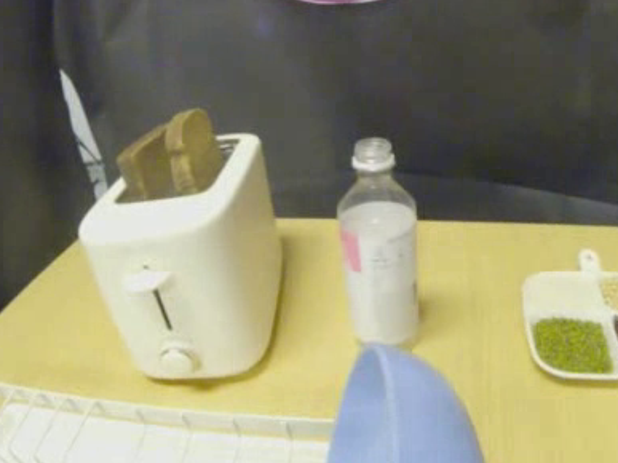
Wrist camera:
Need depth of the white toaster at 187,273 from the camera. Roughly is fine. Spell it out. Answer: forty centimetres
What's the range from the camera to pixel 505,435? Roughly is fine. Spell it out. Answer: thirty-four centimetres
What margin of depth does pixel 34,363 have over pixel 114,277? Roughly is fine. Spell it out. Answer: nine centimetres
